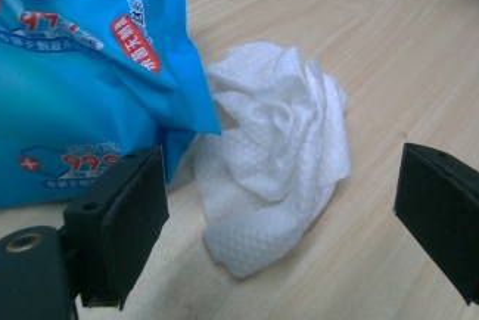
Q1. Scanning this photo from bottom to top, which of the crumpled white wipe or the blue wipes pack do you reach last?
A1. the blue wipes pack

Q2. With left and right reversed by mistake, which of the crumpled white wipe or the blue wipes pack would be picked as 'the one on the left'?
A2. the crumpled white wipe

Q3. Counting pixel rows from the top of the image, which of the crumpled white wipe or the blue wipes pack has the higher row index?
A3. the crumpled white wipe

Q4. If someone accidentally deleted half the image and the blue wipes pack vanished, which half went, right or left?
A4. left

